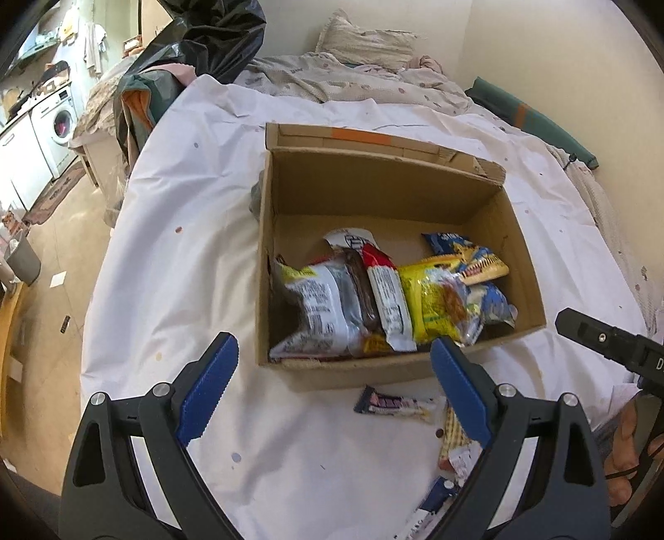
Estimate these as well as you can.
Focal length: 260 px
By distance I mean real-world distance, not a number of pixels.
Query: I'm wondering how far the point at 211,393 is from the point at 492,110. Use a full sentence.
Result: distance from the point at 492,110 to the point at 211,393 is roughly 153.7 cm
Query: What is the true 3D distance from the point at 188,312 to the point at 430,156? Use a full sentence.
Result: From the point at 188,312 to the point at 430,156 it is 43.8 cm.
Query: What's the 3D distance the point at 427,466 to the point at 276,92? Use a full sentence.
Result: Between the point at 427,466 and the point at 276,92, the distance is 94.4 cm.
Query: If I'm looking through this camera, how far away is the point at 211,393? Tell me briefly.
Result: The scene depth at the point at 211,393 is 7.8 cm.
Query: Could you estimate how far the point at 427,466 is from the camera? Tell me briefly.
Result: The depth of the point at 427,466 is 17.5 cm.
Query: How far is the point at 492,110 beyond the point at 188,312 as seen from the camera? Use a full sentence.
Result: The depth of the point at 492,110 exceeds that of the point at 188,312 by 73.3 cm.
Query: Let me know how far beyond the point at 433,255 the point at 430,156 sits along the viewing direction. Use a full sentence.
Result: In this image, the point at 430,156 is behind the point at 433,255 by roughly 8.7 cm.
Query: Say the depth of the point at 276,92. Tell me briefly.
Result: The point at 276,92 is at a depth of 67.7 cm.
